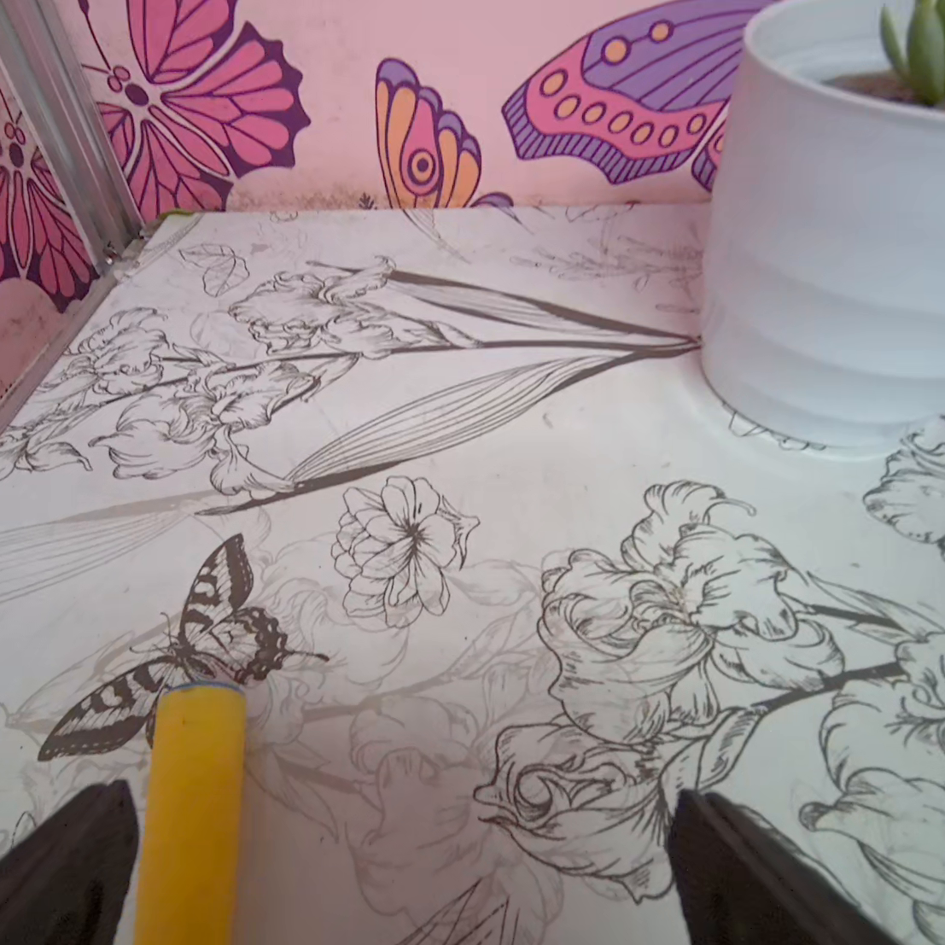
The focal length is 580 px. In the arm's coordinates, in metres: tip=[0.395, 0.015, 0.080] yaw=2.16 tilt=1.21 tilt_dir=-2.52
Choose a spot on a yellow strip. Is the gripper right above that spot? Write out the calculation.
Yellow strip: pixel (194, 837)
Going straight down, the gripper lands at: (433, 906)
Offset right in the image ≈ -0.059 m
Offset up in the image ≈ 0.011 m
Image right, in the arm's axes = (cos(yaw), sin(yaw)) = (cos(2.16), sin(2.16)) = (-0.556, 0.831)
Image up, in the arm's axes = (-sin(yaw), cos(yaw)) = (-0.831, -0.556)
Move = offset right * image right + offset up * image up = -0.059 * (-0.556, 0.831) + 0.011 * (-0.831, -0.556) = (0.024, -0.055) m
Target = tip + move = (0.395, 0.015) + (0.024, -0.055) = (0.419, -0.040) m
Distance to move = sqrt(0.024^2 + (-0.055)^2) = 0.060 m
Lined up (within 0.02 m)? 0.060 >= 0.02, so no
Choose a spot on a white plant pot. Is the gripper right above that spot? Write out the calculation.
White plant pot: pixel (898, 259)
Going straight down, the gripper lands at: (433, 906)
Offset right in the image ≈ 0.140 m
Offset up in the image ≈ 0.129 m
Image right, in the arm's axes = (cos(yaw), sin(yaw)) = (cos(2.16), sin(2.16)) = (-0.556, 0.831)
Image up, in the arm's axes = (-sin(yaw), cos(yaw)) = (-0.831, -0.556)
Move = offset right * image right + offset up * image up = 0.140 * (-0.556, 0.831) + 0.129 * (-0.831, -0.556) = (-0.185, 0.045) m
Target = tip + move = (0.395, 0.015) + (-0.185, 0.045) = (0.210, 0.060) m
Distance to move = sqrt((-0.185)^2 + 0.045^2) = 0.190 m
Lined up (within 0.02 m)? 0.190 >= 0.02, so no
